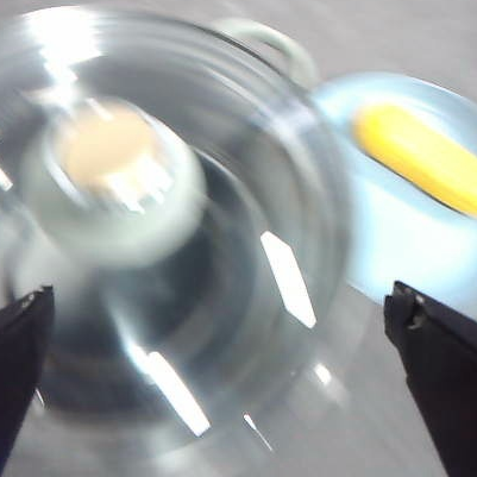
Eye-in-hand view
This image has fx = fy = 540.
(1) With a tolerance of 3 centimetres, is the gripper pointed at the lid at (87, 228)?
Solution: No.
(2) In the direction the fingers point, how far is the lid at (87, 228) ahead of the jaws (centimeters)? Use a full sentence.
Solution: The forward distance from the fingertips along the gripper's pointing direction to the lid at (87, 228) is 9.4 centimetres.
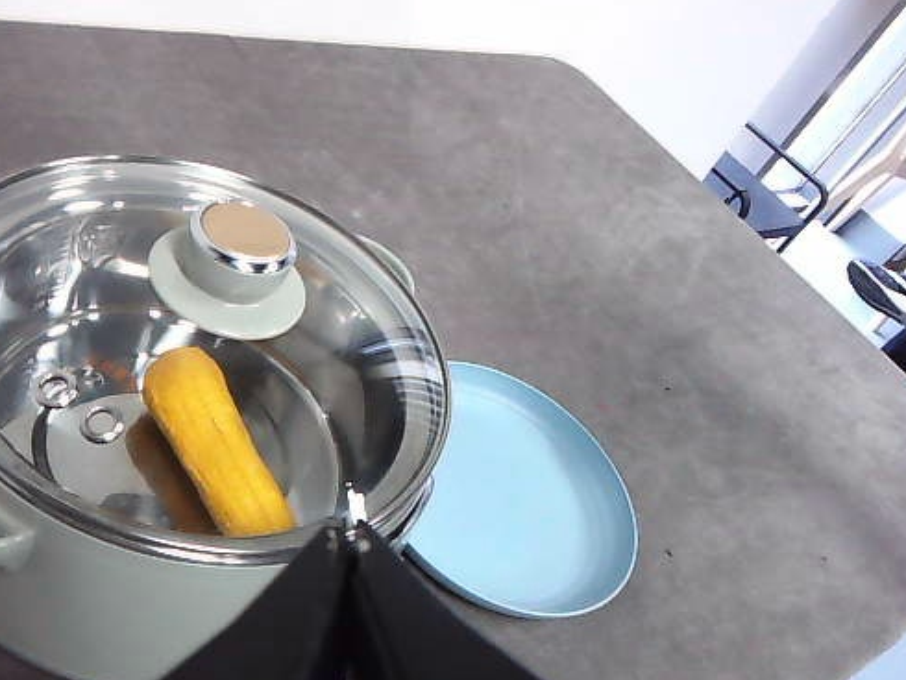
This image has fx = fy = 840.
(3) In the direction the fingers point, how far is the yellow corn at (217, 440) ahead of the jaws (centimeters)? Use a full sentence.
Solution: The forward distance from the fingertips along the gripper's pointing direction to the yellow corn at (217, 440) is 25.7 centimetres.
